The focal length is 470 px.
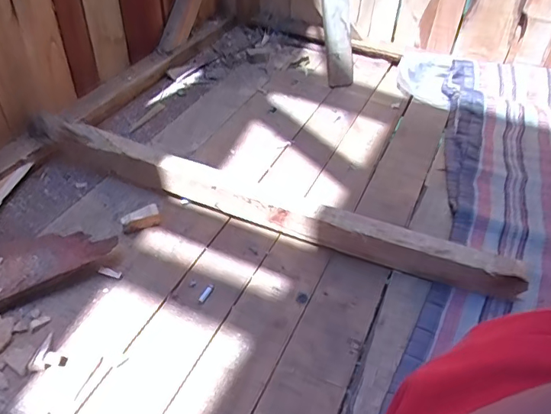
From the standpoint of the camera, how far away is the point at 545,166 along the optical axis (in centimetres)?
86.2

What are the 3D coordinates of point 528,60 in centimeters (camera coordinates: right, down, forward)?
(55.8, -32.2, 104.7)

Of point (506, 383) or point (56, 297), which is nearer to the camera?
point (506, 383)

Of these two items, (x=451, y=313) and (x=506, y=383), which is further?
(x=451, y=313)

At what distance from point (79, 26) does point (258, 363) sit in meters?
0.705

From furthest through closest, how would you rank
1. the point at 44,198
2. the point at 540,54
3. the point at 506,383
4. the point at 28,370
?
1. the point at 540,54
2. the point at 44,198
3. the point at 28,370
4. the point at 506,383

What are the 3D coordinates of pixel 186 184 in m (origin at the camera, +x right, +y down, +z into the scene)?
(-0.137, -0.035, 0.735)

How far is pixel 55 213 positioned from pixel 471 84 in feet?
2.927

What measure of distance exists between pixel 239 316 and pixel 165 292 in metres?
0.109

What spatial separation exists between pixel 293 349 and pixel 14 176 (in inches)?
21.37

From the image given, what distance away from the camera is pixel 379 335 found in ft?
1.991

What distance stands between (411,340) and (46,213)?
0.573 m

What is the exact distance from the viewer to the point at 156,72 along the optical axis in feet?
3.443

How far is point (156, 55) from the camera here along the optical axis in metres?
1.070

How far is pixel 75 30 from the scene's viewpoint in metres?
0.884

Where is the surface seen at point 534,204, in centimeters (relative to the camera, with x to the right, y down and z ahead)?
(42.5, -0.4, 78.0)

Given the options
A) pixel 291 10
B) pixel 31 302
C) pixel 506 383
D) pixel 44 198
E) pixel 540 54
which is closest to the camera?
pixel 506 383

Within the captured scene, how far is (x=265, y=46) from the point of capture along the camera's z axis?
1215mm

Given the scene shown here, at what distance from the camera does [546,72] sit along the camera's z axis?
3.438 feet

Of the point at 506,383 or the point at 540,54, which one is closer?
the point at 506,383

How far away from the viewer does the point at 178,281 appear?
65.7 cm

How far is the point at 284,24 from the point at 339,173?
1.870 feet

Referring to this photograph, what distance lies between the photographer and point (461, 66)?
109.7 cm
